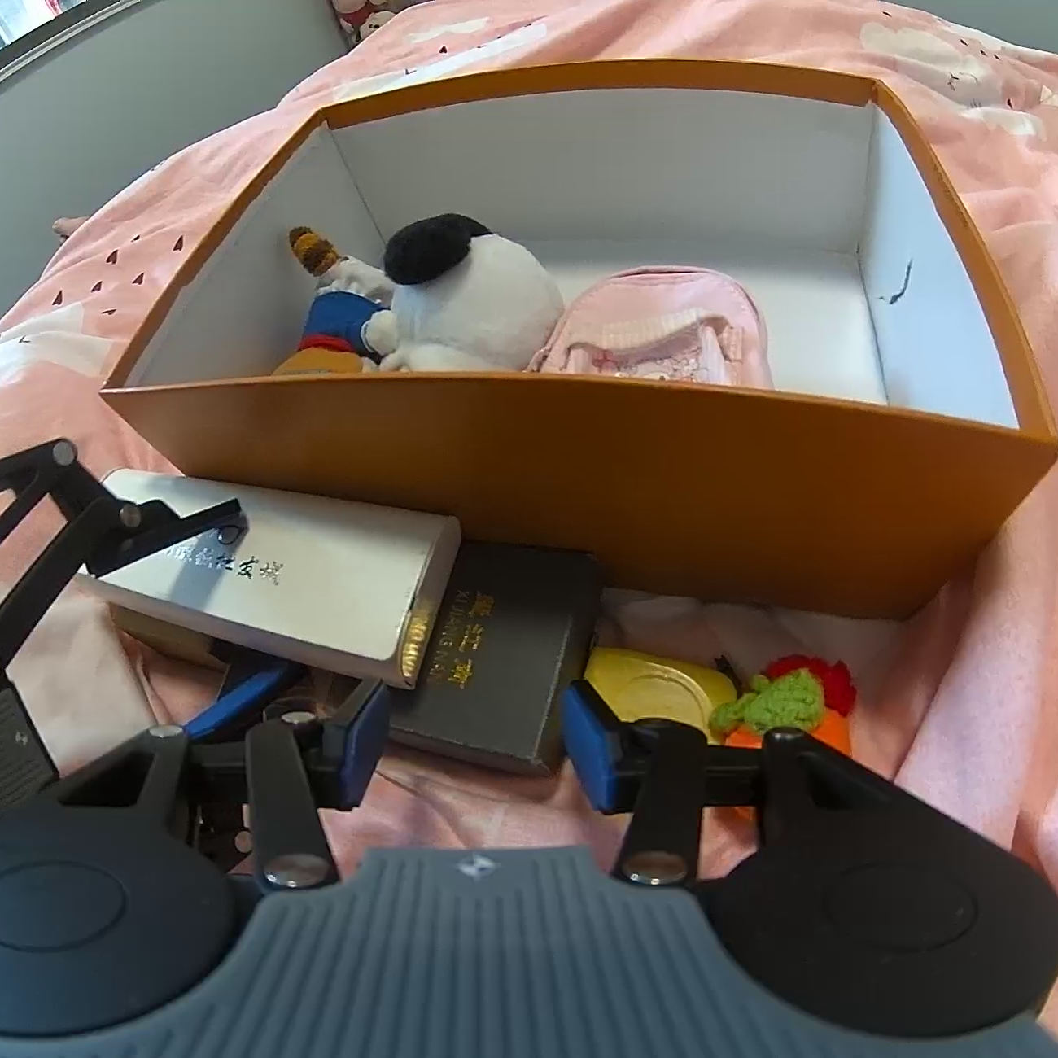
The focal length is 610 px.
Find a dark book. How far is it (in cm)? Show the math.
Position in the image: (518, 615)
Edge pixels: (469, 761), (524, 546)
Apparent span = sqrt((524 - 469)^2 + (761 - 546)^2) = 222 px
Real span ≈ 7.1 cm
Depth = focal length * real span / apparent span = 610 * 7.1 / 222 = 19.5 cm
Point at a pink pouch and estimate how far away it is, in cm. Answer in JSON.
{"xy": [666, 321], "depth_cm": 19.4}
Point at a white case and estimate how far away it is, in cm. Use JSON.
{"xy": [336, 585], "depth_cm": 18.4}
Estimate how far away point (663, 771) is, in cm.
7.9
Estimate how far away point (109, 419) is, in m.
0.293
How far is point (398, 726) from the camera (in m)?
0.189
